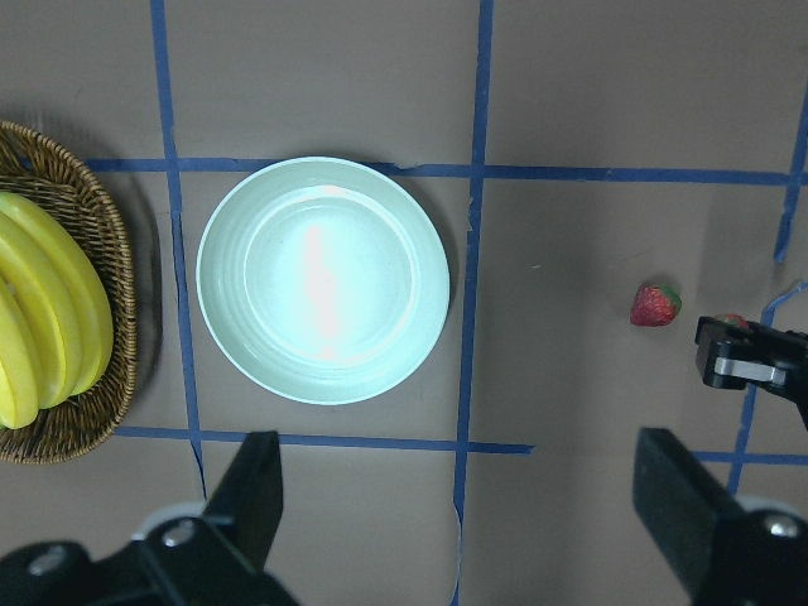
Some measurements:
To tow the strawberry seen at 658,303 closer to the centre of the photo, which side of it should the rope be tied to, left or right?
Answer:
Left
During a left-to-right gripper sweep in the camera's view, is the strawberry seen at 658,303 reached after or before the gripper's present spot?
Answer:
After
